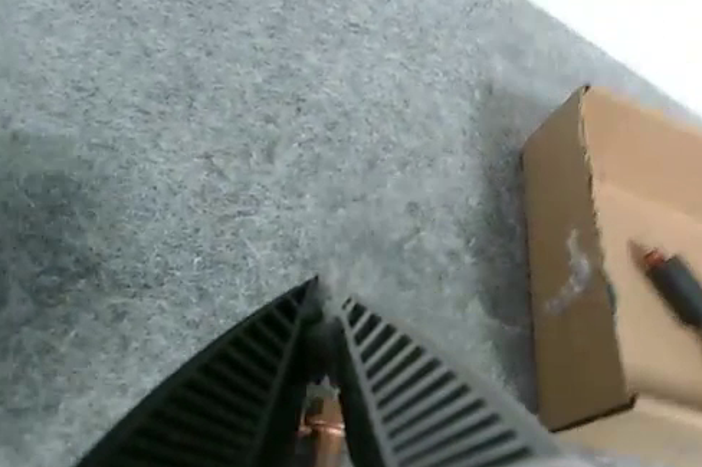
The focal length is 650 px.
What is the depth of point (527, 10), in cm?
41.0
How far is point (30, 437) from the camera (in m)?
0.18
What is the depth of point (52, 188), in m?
0.22
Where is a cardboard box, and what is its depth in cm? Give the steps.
Location: (560, 272)
Edges: (672, 118), (672, 461)
Apparent span = 461 − 118 = 343 px
Real span ≈ 15.2 cm
Depth = focal length × real span / apparent span = 650 × 15.2 / 343 = 28.8 cm
